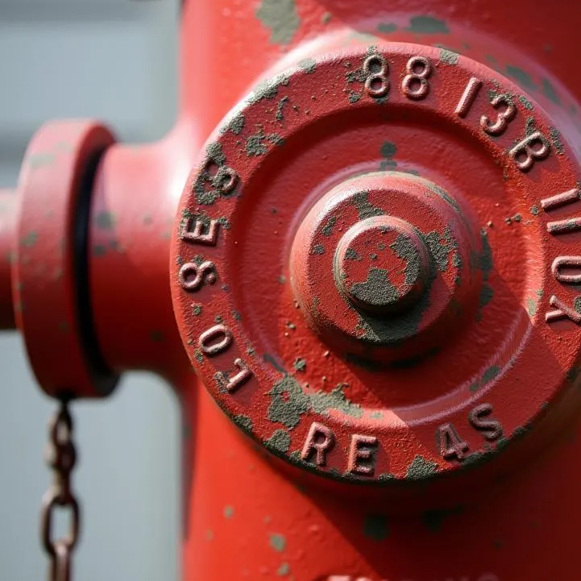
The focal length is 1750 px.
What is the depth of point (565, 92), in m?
0.775
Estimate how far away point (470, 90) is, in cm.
71.1
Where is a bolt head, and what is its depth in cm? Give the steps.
Location: (382, 265)
Edges: (377, 216), (387, 313)
Span in pixels = √((387 − 377)² + (313 − 216)²) = 98 px
Real span ≈ 3.9 cm
Depth = focal length × real span ÷ span in pixels = 1750 × 3.9 ÷ 98 = 69.6 cm
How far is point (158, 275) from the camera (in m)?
0.780
